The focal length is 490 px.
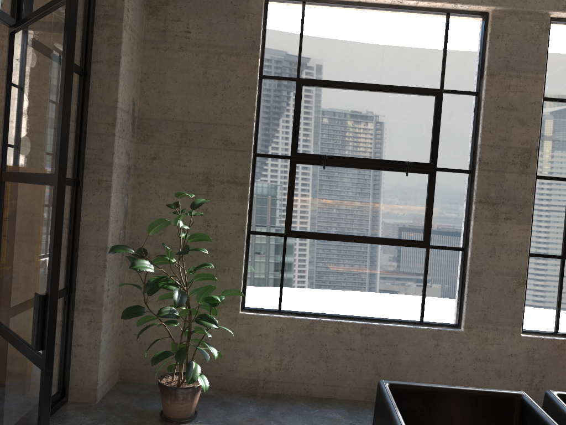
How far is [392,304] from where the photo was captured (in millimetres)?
3968

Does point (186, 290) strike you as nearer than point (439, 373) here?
Yes

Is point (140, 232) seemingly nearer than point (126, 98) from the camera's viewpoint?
No

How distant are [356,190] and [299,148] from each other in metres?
0.57

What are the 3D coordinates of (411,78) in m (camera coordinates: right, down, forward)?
(1.03, -1.07, 3.92)

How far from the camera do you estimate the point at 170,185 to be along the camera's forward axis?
12.7 feet

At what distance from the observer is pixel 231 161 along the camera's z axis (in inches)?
152

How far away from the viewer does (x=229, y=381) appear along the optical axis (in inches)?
154

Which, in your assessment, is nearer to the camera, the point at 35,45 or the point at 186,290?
the point at 35,45

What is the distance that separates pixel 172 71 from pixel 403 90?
183 cm

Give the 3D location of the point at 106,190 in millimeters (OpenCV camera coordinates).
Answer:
(-1242, -157, 3448)

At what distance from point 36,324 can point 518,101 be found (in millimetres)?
3654

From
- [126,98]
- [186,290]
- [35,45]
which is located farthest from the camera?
[126,98]

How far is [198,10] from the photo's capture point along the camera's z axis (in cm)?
385

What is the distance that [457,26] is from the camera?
3908mm

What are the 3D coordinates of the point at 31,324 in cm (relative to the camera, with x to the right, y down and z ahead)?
(-110, 49, 214)

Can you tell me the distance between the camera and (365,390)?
3.91 meters

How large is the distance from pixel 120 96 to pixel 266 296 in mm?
1885

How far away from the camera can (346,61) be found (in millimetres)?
3920

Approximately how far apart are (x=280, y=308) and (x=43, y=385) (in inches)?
86.7

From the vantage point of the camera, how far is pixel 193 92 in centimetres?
386

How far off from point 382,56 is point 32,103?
2673mm

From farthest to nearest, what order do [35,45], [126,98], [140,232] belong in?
[140,232] → [126,98] → [35,45]
